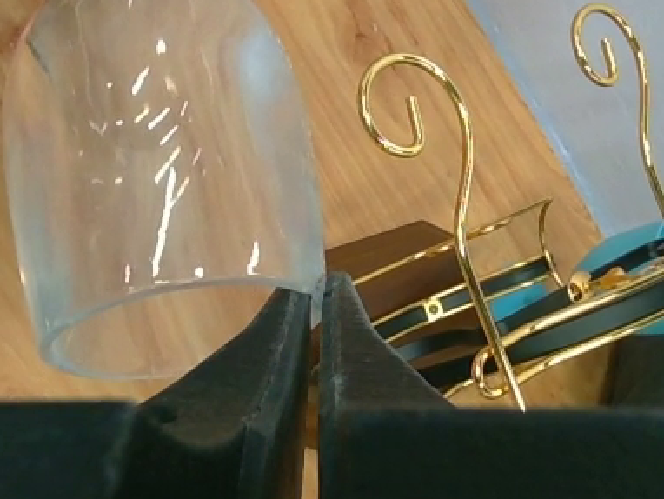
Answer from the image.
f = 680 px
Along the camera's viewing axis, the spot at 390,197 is 56.6 centimeters out.
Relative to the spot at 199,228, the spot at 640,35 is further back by 45.8 centimeters.
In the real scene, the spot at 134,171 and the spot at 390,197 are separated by 44.9 centimeters, point to point.
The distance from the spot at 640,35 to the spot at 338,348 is 59.1 centimeters.
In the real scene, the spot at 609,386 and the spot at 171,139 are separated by 62.5 centimeters, point to point.
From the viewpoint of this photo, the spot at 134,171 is 12.7 centimeters away.
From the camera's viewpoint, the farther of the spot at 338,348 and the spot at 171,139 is the spot at 171,139.
